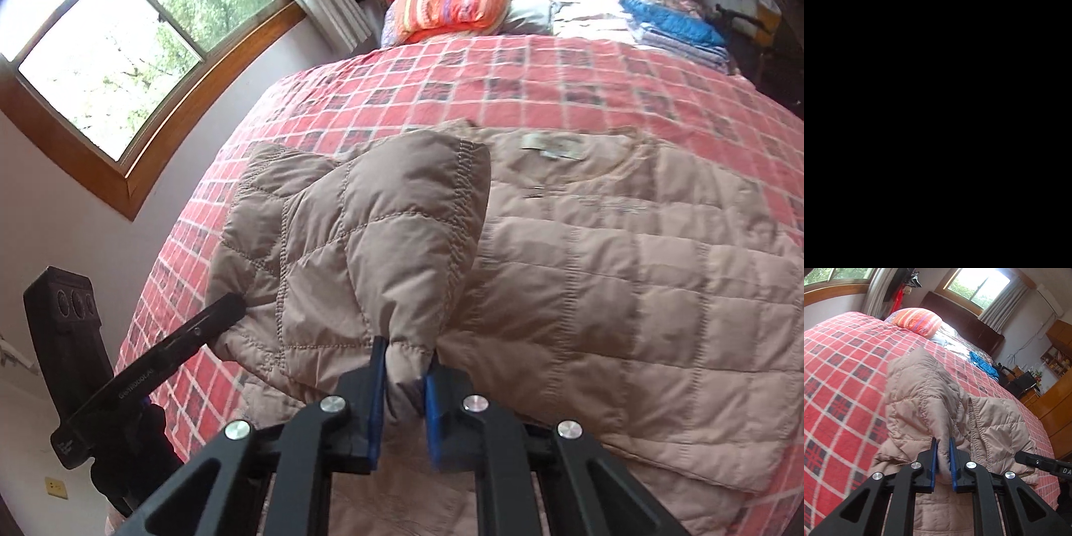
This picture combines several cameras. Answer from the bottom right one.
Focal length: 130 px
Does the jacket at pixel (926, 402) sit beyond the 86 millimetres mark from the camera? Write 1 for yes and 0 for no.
1
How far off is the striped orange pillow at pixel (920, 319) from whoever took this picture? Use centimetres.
106.7 centimetres
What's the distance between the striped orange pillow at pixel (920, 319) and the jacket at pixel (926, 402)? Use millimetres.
1260 millimetres
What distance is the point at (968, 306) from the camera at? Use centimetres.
194.1 centimetres
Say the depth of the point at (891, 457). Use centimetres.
14.2 centimetres
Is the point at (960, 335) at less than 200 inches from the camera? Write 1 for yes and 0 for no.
1
